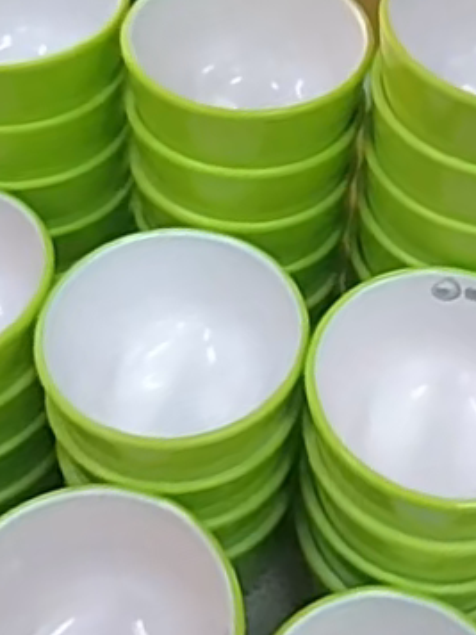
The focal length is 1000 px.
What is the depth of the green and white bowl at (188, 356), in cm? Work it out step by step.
Edges: (35, 352), (305, 352)
Real span ~ 11.5 cm
Span in pixels = 305 - 35 = 270 px
Depth = focal length * real span / span in pixels = 1000 * 11.5 / 270 = 42.6 cm
